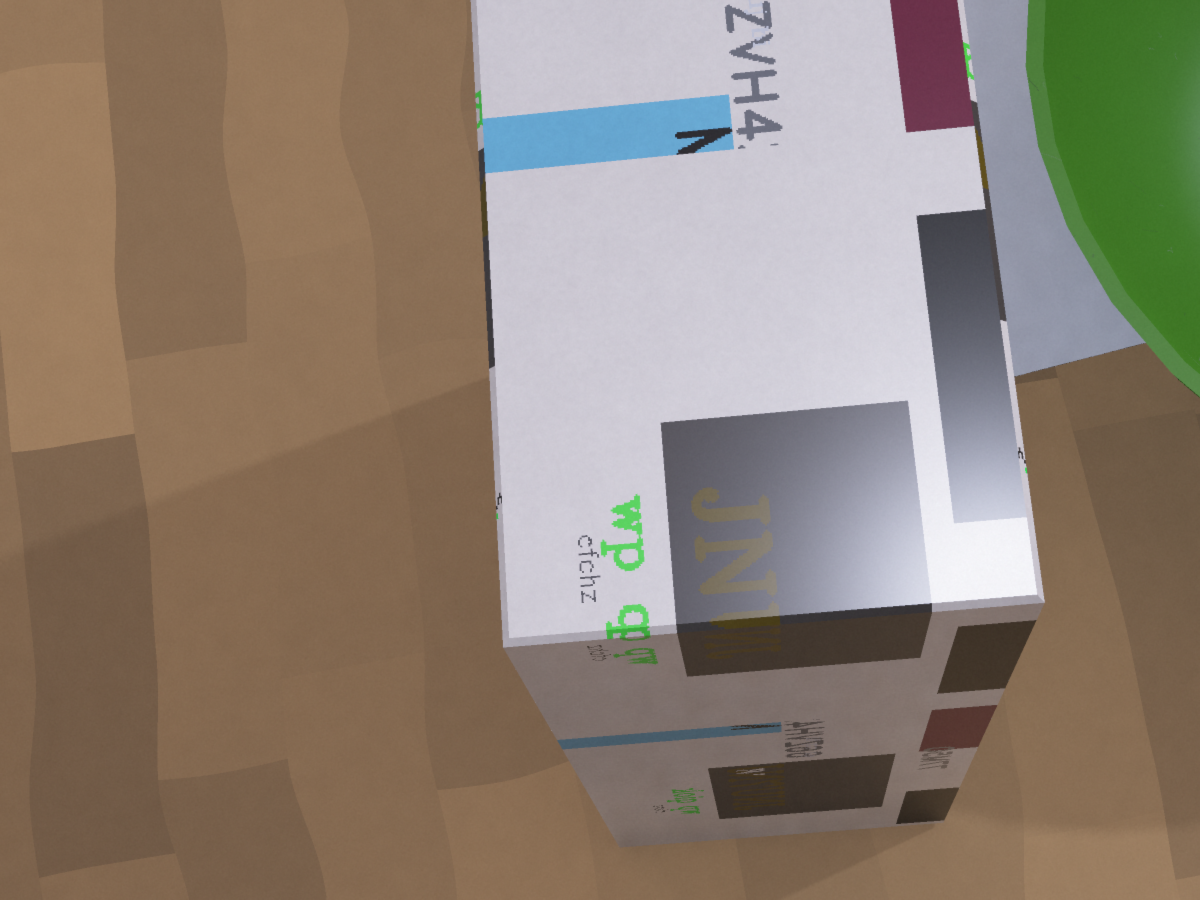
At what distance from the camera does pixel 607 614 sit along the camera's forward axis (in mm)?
229

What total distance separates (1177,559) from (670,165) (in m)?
0.18

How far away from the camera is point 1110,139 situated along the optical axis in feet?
1.28

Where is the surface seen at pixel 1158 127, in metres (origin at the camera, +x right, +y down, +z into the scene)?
(0.107, -0.062, 0.403)

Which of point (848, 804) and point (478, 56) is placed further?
point (848, 804)

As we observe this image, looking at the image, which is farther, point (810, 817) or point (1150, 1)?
point (1150, 1)

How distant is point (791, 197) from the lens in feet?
0.80

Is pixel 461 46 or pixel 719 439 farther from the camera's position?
pixel 461 46

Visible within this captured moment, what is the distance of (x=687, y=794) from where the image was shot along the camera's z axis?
13.04 inches

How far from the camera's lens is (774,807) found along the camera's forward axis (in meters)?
0.35

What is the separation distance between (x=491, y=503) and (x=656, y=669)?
0.541ft

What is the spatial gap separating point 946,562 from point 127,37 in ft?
0.91

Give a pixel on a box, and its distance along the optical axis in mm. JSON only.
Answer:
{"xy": [750, 406], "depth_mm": 235}

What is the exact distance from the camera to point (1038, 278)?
41.1cm

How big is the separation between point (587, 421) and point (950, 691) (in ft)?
0.21

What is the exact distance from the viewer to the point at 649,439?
235mm

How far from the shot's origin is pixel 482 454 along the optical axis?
410 mm

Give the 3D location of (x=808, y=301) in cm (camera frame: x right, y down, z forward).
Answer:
(2.4, -1.7, 23.8)
